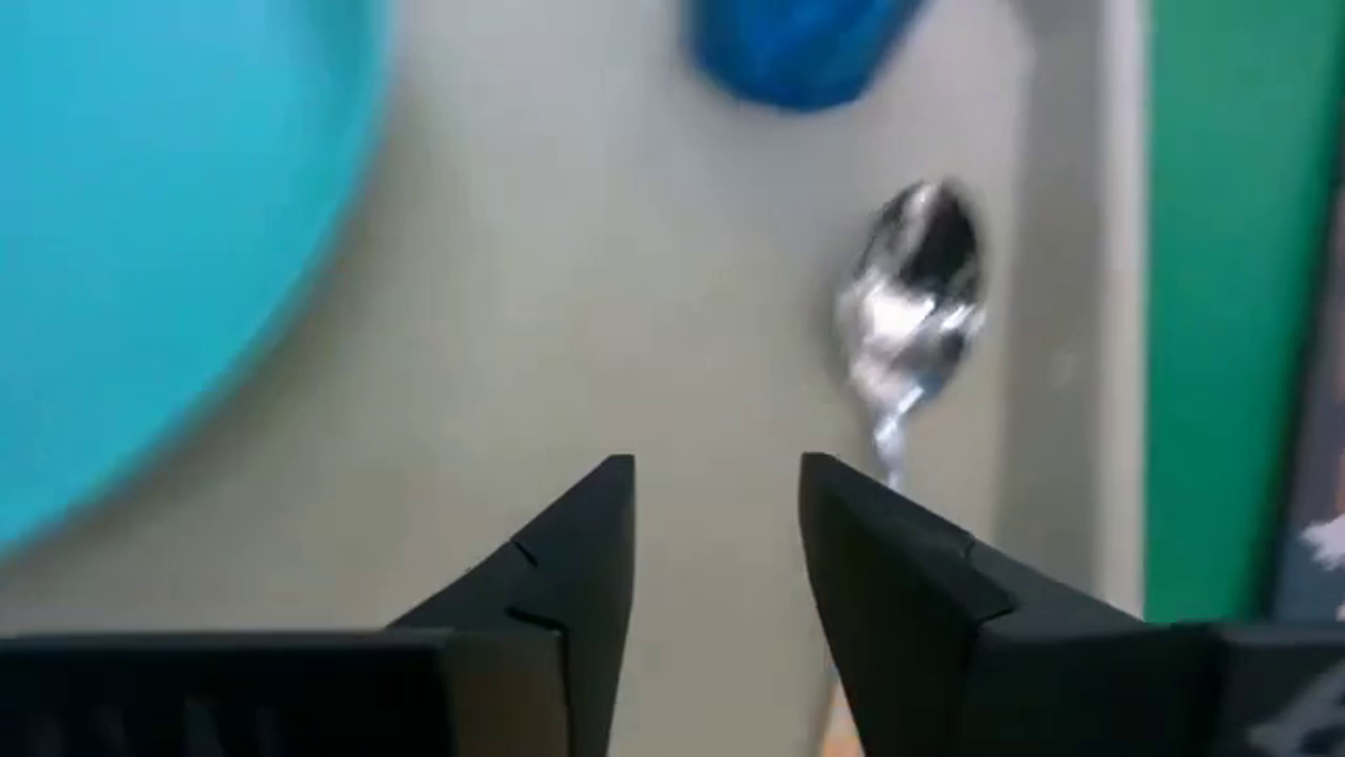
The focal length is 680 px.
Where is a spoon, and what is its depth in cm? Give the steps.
Position in the image: (915, 274)
Opposite edges: (838, 293), (966, 357)
Span in the image = √((966 - 838)² + (357 - 293)²) = 143 px
Real span ≈ 3.5 cm
Distance from the camera = focal length · real span / span in the image = 680 · 3.5 / 143 = 16.6 cm
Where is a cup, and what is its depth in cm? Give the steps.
Position in the image: (799, 43)
Opposite edges: (692, 56), (887, 56)
Span in the image = 887 - 692 = 195 px
Real span ≈ 5.1 cm
Distance from the camera = focal length · real span / span in the image = 680 · 5.1 / 195 = 17.8 cm
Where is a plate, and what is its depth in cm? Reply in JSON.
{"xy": [146, 232], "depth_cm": 16.5}
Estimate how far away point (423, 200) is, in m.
0.172
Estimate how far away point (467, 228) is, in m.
0.171
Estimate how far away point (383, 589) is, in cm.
15.0
